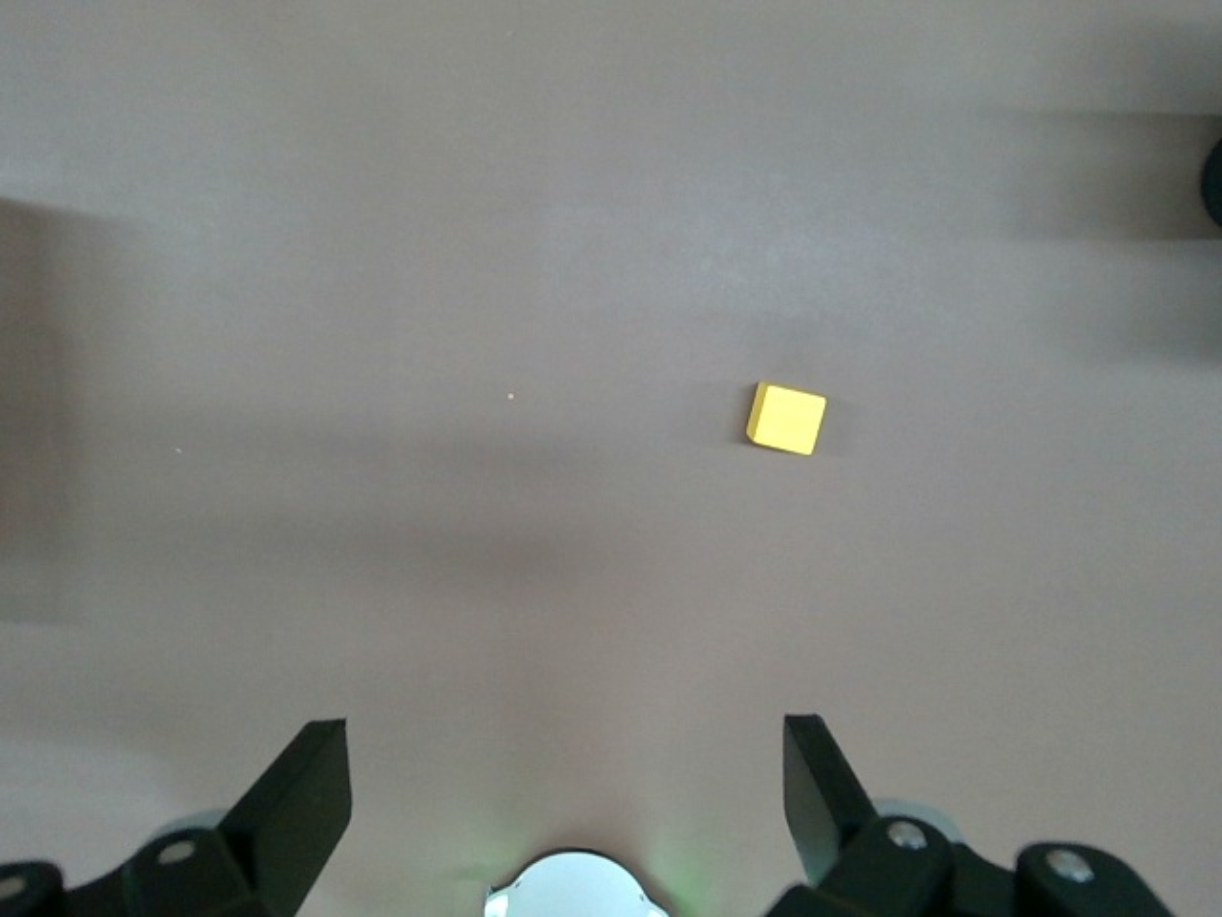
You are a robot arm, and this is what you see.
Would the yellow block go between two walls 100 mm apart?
Yes
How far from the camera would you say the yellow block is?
613 mm
